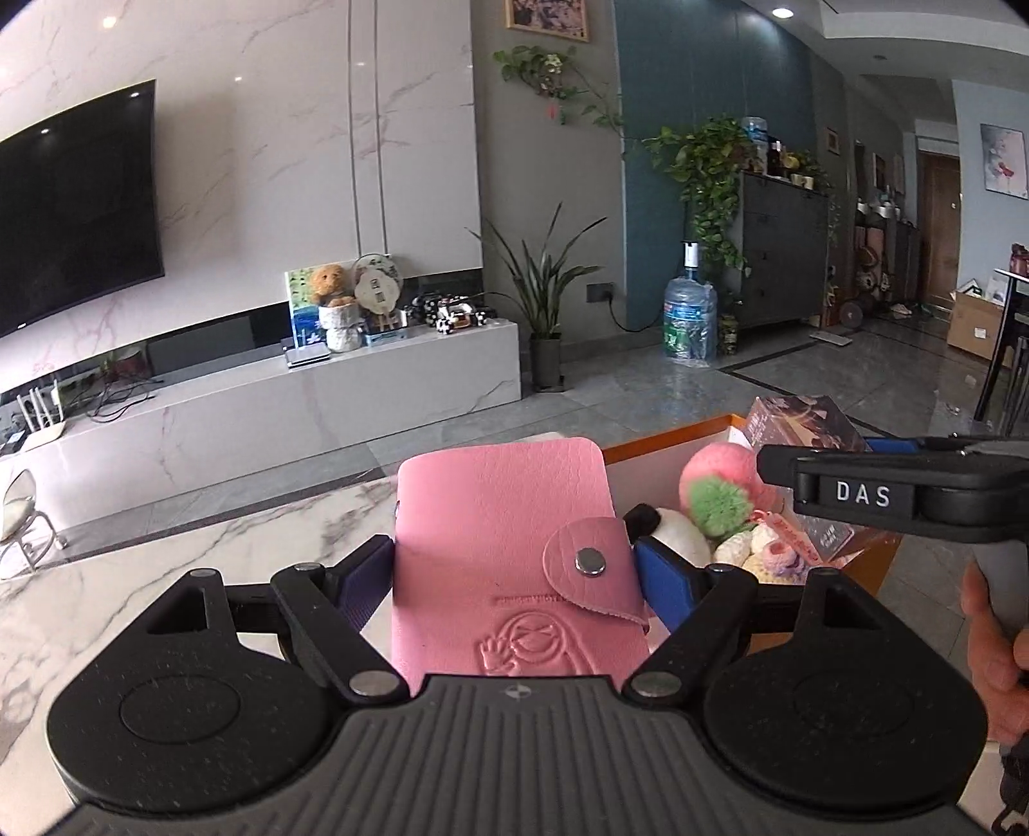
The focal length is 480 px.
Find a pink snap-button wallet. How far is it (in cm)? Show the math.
Location: (508, 553)
Edge pixels: (394, 567), (633, 560)
Size in pixels = √((633 − 394)² + (567 − 560)²) = 239 px
True size ≈ 6.8 cm
Depth = focal length × true size / size in pixels = 480 × 6.8 / 239 = 13.7 cm
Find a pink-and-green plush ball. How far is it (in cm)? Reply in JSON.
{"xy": [724, 489], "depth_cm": 33.4}
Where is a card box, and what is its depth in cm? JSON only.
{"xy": [800, 425], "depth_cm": 18.4}
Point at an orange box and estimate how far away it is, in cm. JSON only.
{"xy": [668, 436], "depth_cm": 40.5}
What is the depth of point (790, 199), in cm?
222.6
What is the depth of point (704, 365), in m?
2.131
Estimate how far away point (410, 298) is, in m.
1.739
